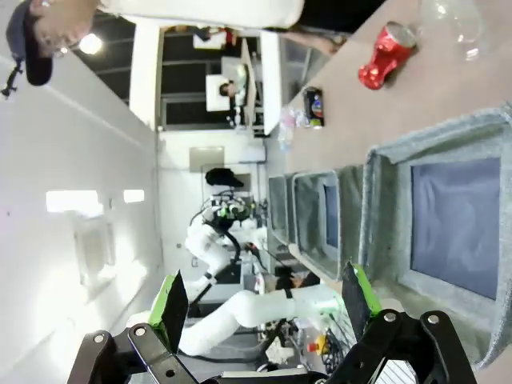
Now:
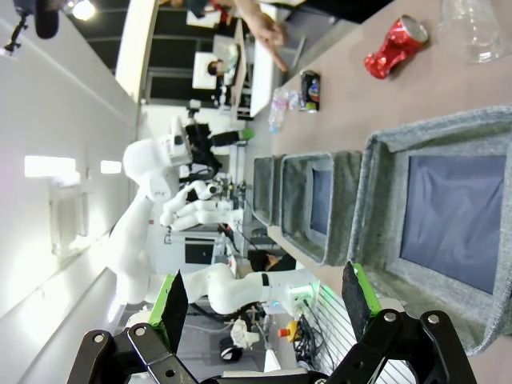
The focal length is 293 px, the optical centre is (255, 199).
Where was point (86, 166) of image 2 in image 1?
[108, 197]
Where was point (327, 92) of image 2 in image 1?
[330, 107]
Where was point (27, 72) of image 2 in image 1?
[40, 110]
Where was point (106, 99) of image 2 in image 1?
[122, 130]
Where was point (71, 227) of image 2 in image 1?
[98, 257]
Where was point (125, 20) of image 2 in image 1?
[132, 50]
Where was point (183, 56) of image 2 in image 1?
[194, 80]
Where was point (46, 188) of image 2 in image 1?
[69, 221]
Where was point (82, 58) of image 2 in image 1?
[94, 91]
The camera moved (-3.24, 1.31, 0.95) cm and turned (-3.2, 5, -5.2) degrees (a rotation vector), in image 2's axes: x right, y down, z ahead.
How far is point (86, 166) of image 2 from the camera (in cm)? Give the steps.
In image 1: (108, 197)
Lens distortion: too large to triangulate
Depth ≈ 334.5 cm
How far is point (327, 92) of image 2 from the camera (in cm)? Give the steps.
In image 1: (330, 107)
Lens distortion: too large to triangulate
Depth ≈ 70.3 cm
